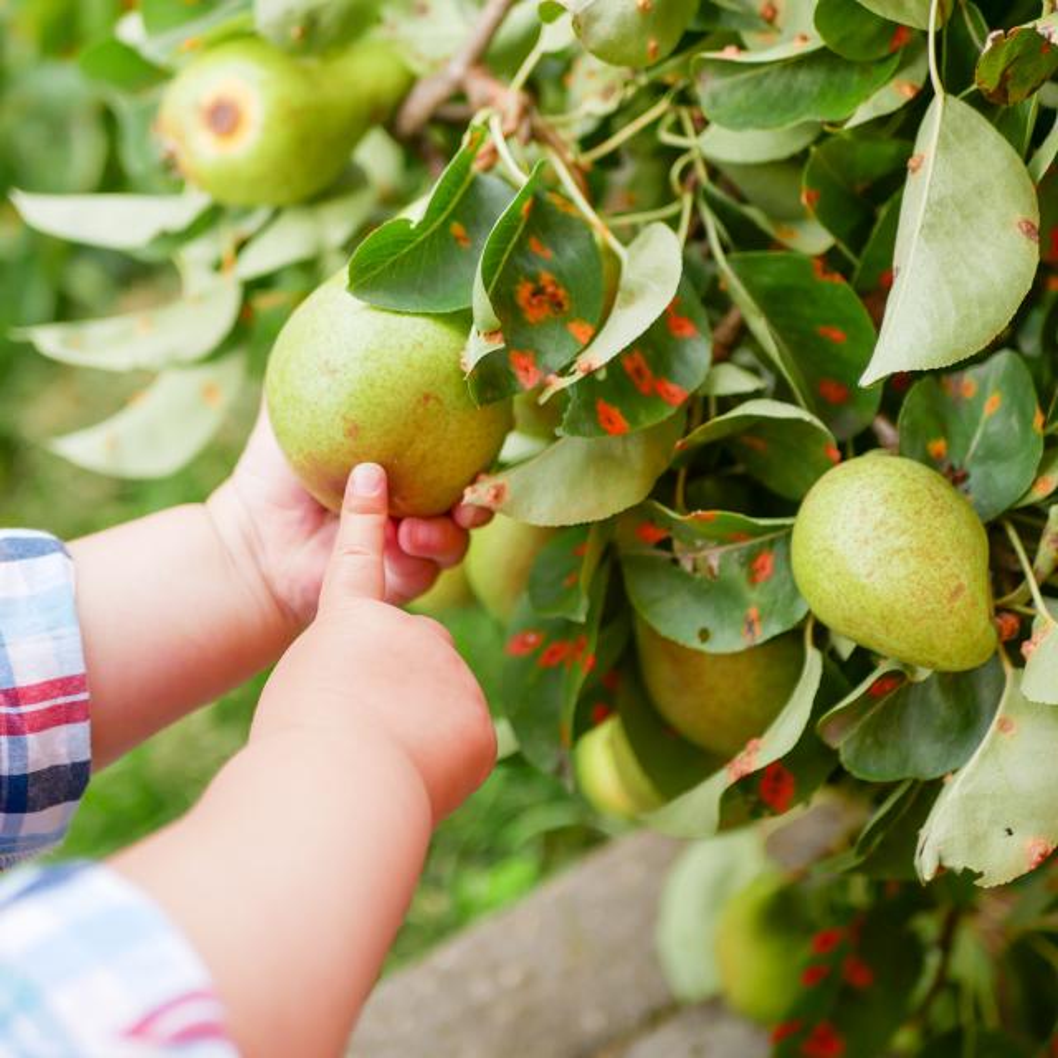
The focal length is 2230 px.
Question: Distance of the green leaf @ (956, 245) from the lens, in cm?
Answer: 58.2 centimeters

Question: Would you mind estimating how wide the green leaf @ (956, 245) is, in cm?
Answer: 3.7 centimeters

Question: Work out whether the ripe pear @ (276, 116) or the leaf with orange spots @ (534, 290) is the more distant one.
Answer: the ripe pear

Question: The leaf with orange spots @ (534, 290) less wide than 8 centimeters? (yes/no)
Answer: yes

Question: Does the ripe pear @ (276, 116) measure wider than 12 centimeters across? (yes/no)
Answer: no

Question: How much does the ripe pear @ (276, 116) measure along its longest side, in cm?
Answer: 8.8 centimeters

